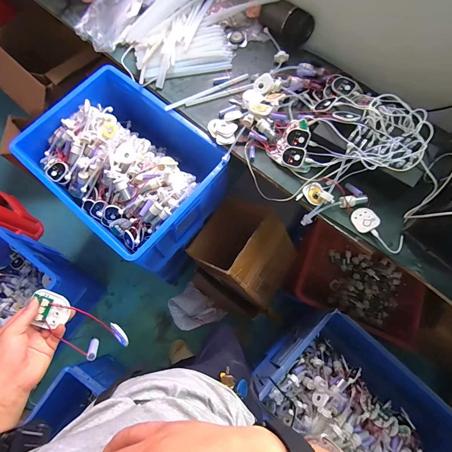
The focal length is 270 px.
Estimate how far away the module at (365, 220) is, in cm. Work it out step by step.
Edges: (356, 208), (374, 229)
Real size ≈ 6.5 cm
Apparent size = sqrt((374 - 356)^2 + (229 - 208)^2) = 28 px
Depth = focal length * real size / apparent size = 270 * 6.5 / 28 = 62.7 cm
